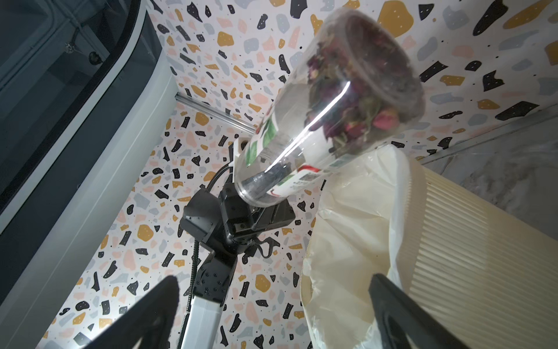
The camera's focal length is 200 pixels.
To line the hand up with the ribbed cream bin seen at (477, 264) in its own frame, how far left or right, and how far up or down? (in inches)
Go 7.8 in to the right and 2.9 in down.

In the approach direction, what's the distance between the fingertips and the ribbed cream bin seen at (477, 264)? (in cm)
Roughly 7.4 cm ahead of the tips.

